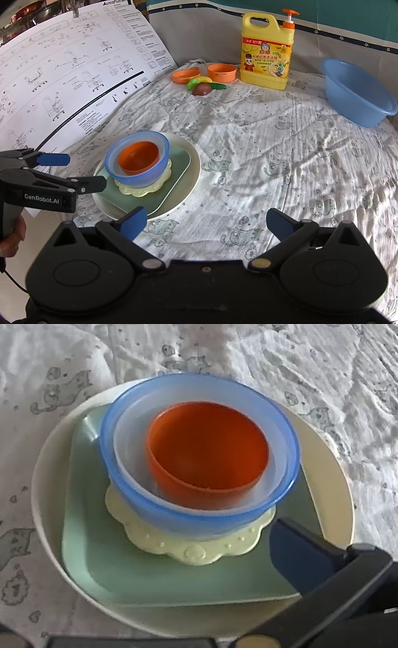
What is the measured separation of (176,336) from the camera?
0.36m

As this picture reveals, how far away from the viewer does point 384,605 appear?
92 mm

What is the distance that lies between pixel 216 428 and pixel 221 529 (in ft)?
0.21

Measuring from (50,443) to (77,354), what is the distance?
0.12 m

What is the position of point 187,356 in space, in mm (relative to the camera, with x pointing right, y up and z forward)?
(-8, 107, 348)

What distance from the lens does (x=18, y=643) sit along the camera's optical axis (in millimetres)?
63

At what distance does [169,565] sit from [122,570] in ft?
0.08

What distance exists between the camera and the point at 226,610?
0.687ft

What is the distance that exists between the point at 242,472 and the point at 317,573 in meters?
0.12

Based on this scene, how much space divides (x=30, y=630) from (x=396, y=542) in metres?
0.23

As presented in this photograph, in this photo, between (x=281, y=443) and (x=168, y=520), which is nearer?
(x=168, y=520)

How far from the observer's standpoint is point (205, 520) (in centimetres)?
19.5

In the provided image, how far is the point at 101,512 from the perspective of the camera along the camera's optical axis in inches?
9.27

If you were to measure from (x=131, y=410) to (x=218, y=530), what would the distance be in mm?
82

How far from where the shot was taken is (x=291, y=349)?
0.38 meters

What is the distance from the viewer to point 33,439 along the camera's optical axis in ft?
0.89

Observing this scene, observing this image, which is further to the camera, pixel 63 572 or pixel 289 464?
pixel 289 464

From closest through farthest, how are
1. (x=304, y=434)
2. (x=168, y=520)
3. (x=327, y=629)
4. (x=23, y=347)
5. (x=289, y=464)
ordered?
(x=327, y=629)
(x=168, y=520)
(x=289, y=464)
(x=304, y=434)
(x=23, y=347)

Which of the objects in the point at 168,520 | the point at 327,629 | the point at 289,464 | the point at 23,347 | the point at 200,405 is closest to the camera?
the point at 327,629

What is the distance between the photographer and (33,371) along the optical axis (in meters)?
0.31

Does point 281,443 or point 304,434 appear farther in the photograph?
point 304,434

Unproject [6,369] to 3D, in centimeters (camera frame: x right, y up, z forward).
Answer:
(-15.2, 9.0, 30.8)

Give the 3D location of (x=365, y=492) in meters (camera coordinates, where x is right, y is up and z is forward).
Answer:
(0.117, -0.007, 0.288)
